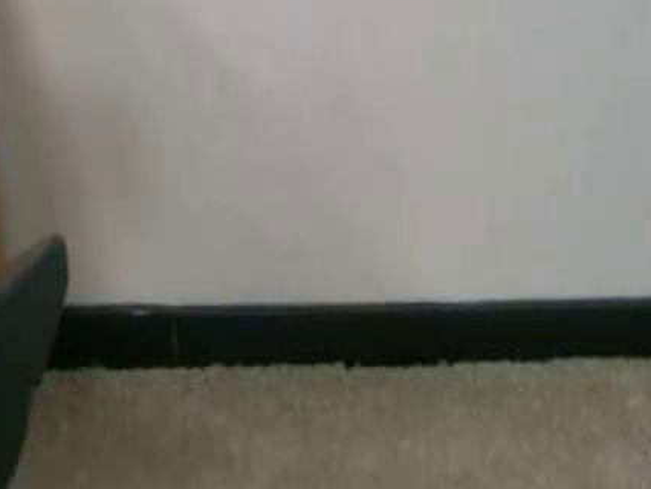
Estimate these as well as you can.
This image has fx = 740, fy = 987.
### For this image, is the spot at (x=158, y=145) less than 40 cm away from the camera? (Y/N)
N

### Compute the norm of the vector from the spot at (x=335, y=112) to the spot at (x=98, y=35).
20.8 cm

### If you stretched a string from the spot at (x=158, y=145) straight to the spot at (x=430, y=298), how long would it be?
27.9 cm

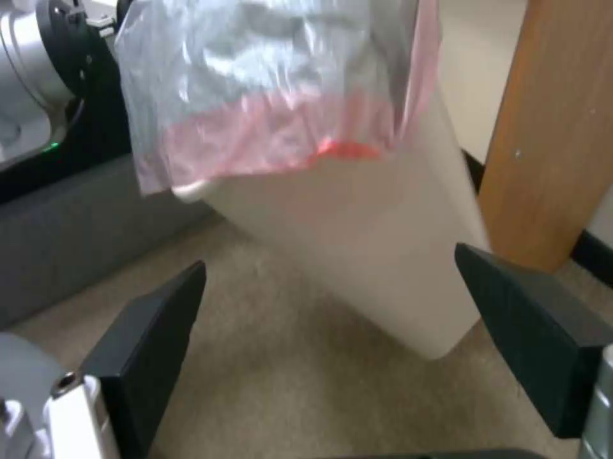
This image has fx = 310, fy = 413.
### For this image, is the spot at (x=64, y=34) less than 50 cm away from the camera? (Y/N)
Y

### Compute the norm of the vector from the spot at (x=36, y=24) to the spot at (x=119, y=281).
51.4 cm

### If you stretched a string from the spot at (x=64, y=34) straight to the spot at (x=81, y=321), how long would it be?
52.7 cm

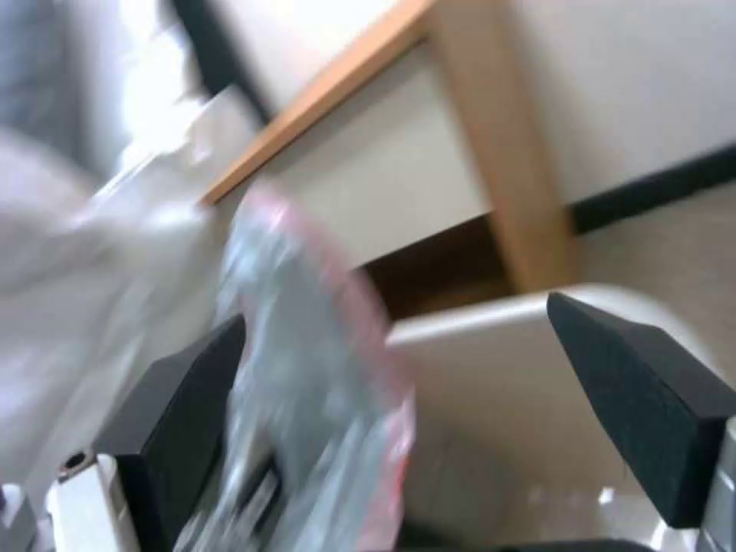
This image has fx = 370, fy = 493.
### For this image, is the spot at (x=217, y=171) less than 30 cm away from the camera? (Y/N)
N

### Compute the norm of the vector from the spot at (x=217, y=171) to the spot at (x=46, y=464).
39.6 cm

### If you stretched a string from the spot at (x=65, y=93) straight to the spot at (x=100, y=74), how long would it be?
5.8 cm

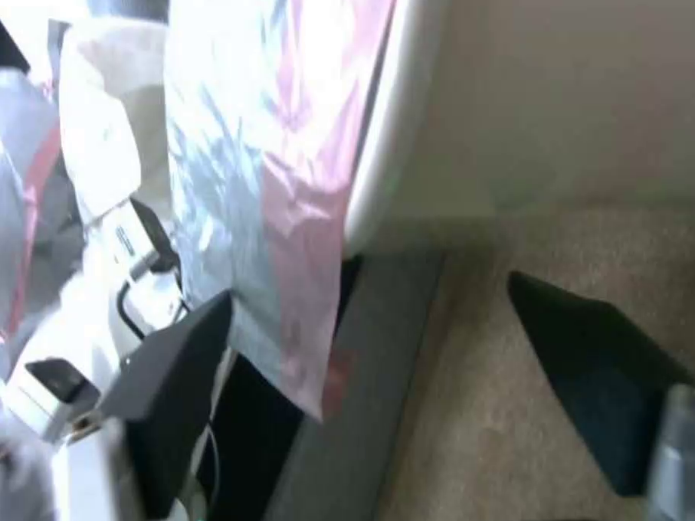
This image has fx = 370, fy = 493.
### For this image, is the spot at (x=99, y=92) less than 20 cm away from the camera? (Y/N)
N

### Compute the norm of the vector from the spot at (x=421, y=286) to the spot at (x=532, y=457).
29.8 cm

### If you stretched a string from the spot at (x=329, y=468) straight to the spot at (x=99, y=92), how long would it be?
49.9 cm

